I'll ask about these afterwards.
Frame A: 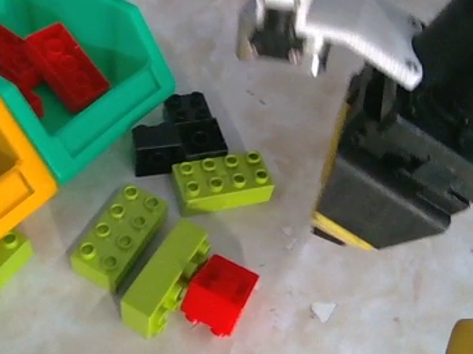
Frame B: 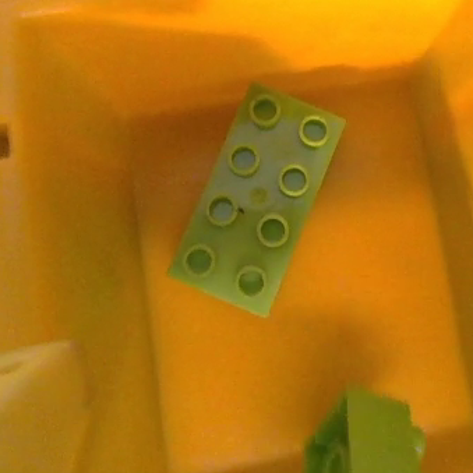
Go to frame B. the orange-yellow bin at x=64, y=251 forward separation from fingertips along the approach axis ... 2.7 cm.
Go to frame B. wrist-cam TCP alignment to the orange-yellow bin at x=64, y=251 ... Left: 5.2 cm; up: 0.6 cm.
